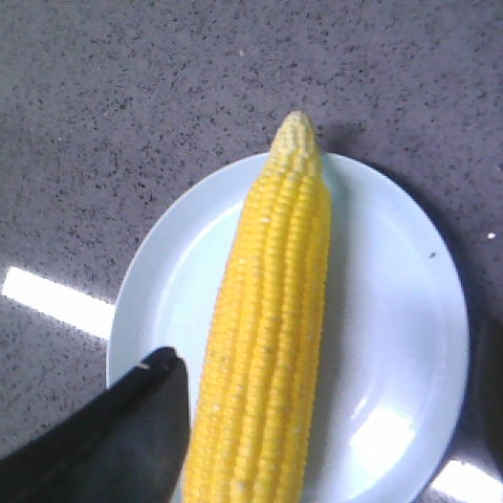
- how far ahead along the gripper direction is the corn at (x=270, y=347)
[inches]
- Approximately 3.0in
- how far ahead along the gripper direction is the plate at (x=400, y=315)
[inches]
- Approximately 4.0in
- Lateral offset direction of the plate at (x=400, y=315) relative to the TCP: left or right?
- Right
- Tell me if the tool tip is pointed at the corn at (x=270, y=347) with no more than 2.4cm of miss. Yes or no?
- No
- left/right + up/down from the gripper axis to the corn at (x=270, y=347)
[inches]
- Left by 1.0in; down by 1.6in
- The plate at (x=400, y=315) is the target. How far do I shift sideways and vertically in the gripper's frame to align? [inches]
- Right by 1.2in; down by 1.6in
